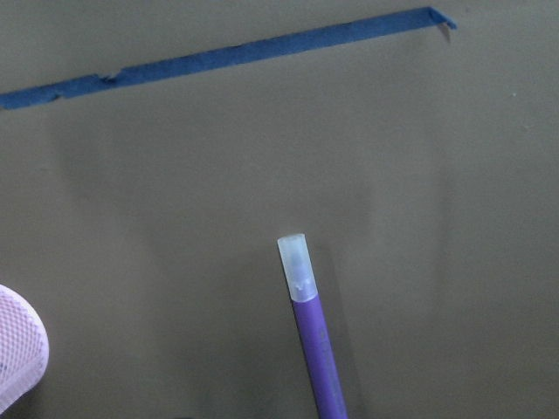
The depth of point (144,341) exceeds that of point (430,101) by 0.038 meters.
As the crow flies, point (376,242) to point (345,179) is 0.040 meters.
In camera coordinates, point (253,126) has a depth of 0.224 meters.
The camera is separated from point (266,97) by 0.221 meters.
